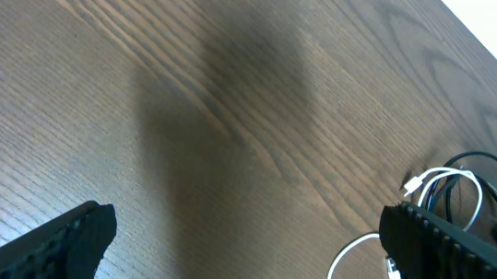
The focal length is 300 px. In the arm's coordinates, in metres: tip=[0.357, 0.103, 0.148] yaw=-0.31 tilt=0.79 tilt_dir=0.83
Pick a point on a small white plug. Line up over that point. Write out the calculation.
Small white plug: pixel (415, 182)
Where the gripper would land: (171, 199)
Error right in the image ≈ 0.265 m
Error up in the image ≈ 0.016 m
Image right, in the arm's axes = (cos(yaw), sin(yaw)) = (cos(-0.31), sin(-0.31)) = (0.952, -0.305)
Image up, in the arm's axes = (-sin(yaw), cos(yaw)) = (0.305, 0.952)
Move = error right × image right + error up × image up = 0.265 × (0.952, -0.305) + 0.016 × (0.305, 0.952) = (0.257, -0.066) m
New position = tip + move = (0.357, 0.103) + (0.257, -0.066) = (0.614, 0.037) m
Length of the move = √(0.257² + (-0.066)²) = 0.265 m
Lined up before moving (within 0.02 m)? 0.265 ≥ 0.02, so no
